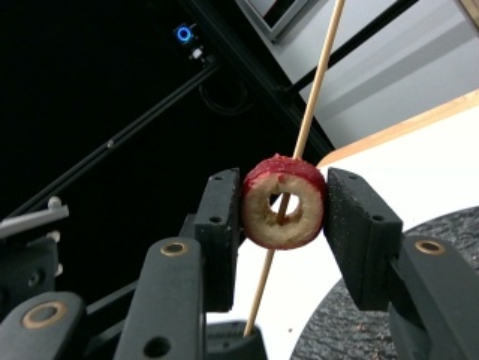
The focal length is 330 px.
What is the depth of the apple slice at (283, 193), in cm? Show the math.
Actual span ≈ 3.1 cm
Opposite edges: (283, 156), (283, 248)
Span in the image = 248 - 156 = 92 px
Distance = focal length · actual span / span in the image = 330 · 3.1 / 92 = 11.1 cm
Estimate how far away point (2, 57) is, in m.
1.179
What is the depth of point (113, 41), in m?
1.393
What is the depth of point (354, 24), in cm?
146.2
